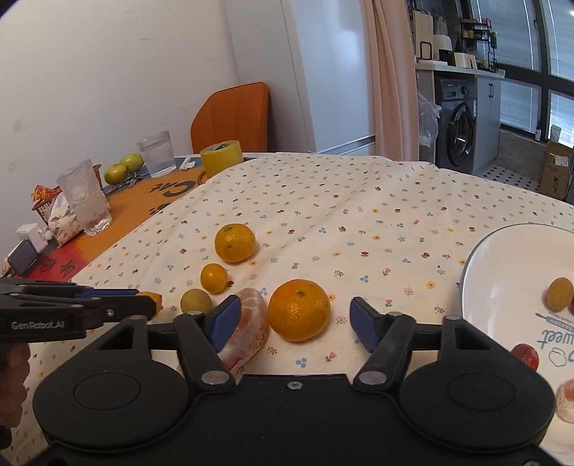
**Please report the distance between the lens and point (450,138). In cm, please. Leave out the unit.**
136.3

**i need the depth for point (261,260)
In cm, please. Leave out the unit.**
25.5

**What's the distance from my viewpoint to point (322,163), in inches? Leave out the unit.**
17.6

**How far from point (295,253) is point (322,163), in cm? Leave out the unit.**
24.6

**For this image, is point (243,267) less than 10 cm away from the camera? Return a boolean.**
false

